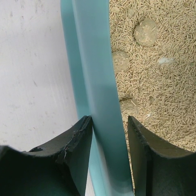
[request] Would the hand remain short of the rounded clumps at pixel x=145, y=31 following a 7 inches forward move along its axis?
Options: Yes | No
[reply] No
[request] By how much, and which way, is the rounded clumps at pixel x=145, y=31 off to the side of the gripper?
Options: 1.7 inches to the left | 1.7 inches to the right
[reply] 1.7 inches to the right
